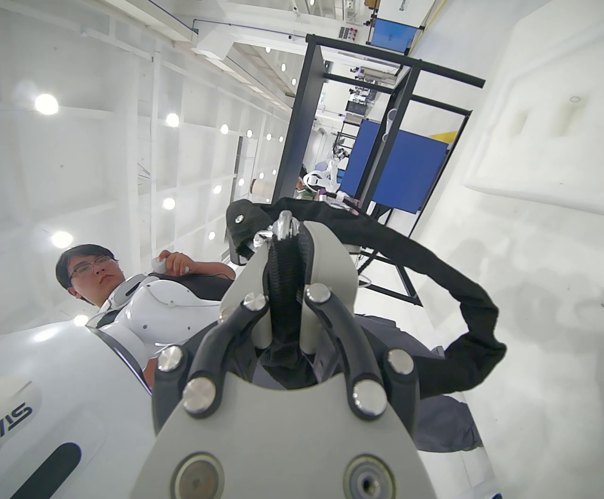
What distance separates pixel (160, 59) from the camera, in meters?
3.585 m.
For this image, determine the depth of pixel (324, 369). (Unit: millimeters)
79 mm.
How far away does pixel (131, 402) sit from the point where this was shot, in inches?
9.3 in.
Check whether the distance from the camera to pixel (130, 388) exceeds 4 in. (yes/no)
Yes.
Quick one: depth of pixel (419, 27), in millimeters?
3451 mm.
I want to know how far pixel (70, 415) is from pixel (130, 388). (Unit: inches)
2.5 in.
